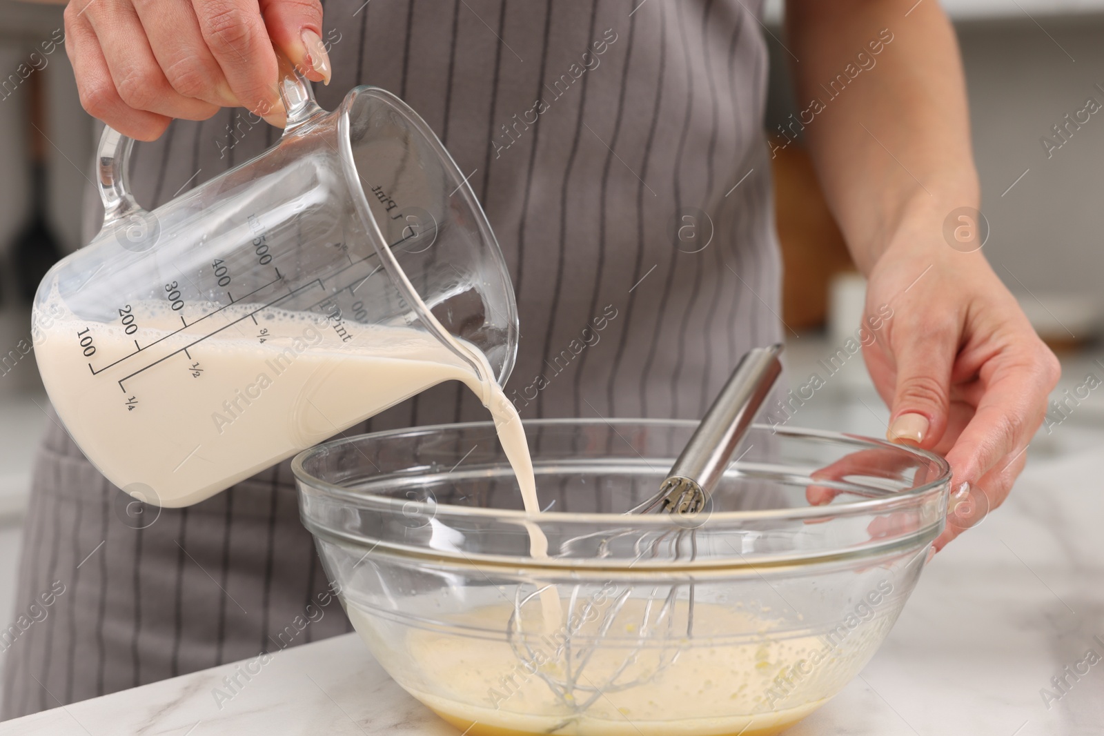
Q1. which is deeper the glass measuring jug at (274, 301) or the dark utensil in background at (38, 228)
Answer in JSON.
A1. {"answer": "dark utensil in background"}

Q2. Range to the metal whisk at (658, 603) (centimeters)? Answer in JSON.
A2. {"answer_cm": 50.5}

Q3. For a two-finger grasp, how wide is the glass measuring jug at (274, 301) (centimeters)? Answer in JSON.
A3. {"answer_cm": 11.4}

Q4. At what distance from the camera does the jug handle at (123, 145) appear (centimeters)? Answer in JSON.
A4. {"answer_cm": 48.6}

